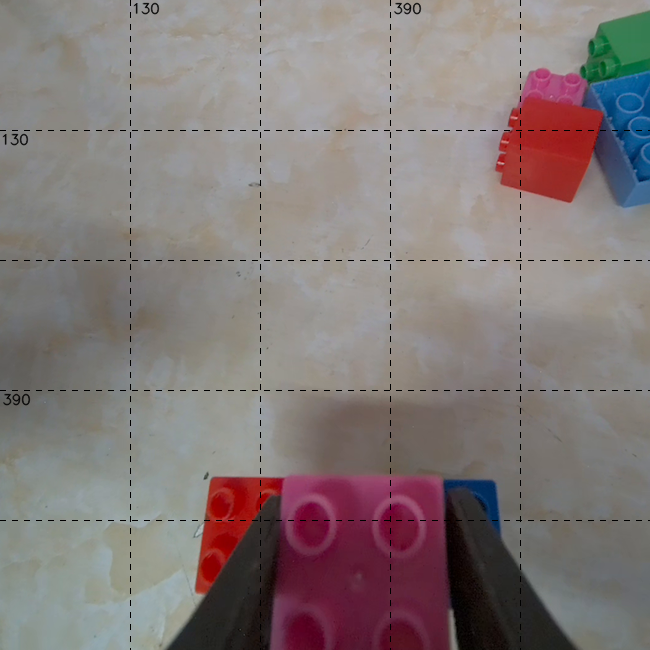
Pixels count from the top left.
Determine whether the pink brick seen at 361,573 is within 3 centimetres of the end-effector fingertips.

Yes

